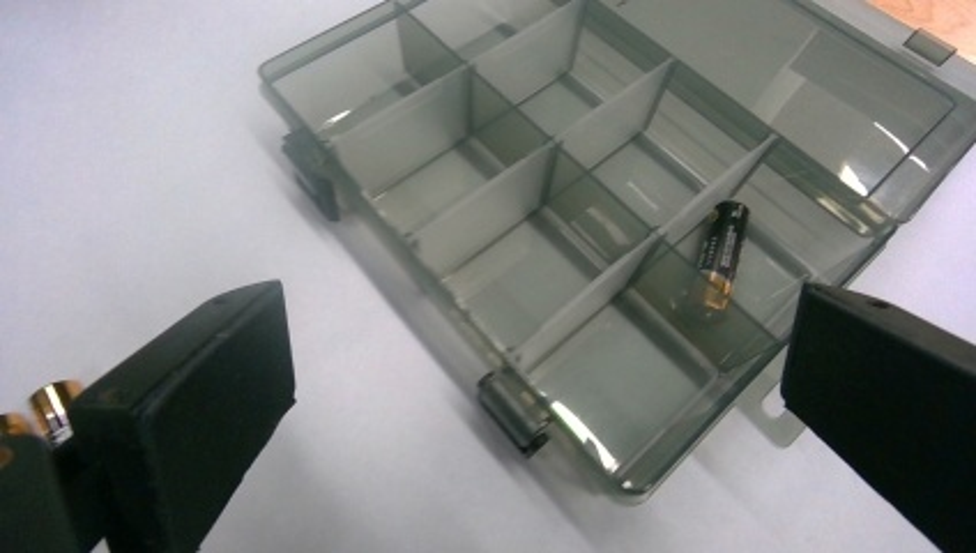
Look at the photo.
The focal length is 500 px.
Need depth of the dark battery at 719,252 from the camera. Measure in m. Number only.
0.190
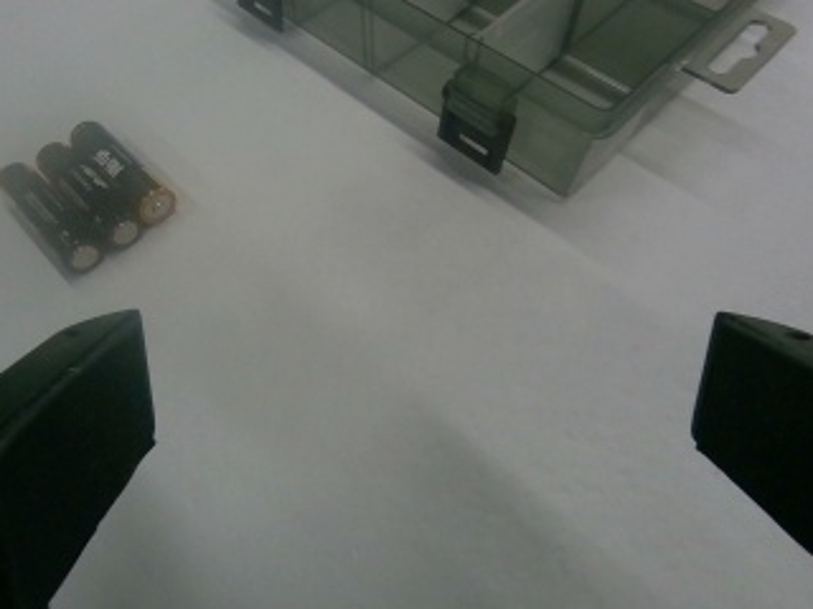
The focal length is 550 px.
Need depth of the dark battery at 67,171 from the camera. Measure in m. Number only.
0.191
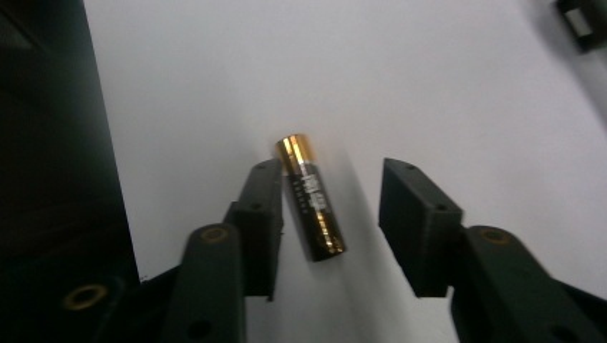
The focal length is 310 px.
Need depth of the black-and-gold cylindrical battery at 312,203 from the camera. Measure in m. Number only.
0.120
